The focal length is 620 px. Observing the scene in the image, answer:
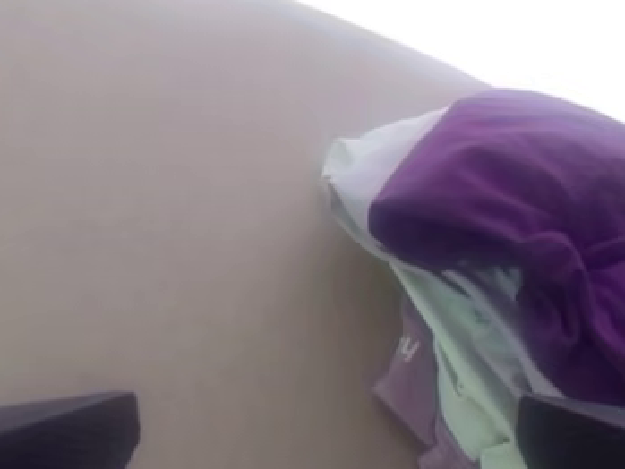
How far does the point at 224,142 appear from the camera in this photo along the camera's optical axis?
470 millimetres

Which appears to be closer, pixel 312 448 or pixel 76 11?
pixel 312 448

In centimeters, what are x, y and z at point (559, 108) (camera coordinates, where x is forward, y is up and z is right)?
(39.8, 8.9, 17.1)

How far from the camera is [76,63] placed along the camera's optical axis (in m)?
0.47

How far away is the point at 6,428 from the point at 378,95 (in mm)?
505

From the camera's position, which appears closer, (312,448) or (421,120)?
(312,448)

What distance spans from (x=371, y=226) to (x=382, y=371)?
0.12 meters

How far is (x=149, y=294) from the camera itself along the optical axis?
15.53 inches

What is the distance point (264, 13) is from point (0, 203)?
0.30m

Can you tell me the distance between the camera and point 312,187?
0.47 meters

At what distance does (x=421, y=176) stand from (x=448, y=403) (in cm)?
14.9

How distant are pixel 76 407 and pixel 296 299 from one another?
34.0 cm

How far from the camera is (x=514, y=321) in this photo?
0.34 metres

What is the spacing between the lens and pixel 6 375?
341mm

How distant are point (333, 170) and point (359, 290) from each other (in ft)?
0.30

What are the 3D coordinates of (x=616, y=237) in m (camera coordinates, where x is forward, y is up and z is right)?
(0.337, -0.001, 0.182)

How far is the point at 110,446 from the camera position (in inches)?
3.67

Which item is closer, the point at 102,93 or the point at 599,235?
the point at 599,235

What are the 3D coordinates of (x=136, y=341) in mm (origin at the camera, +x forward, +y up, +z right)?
(378, -67, -112)

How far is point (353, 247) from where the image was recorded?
0.46 metres

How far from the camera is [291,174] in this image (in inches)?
18.60
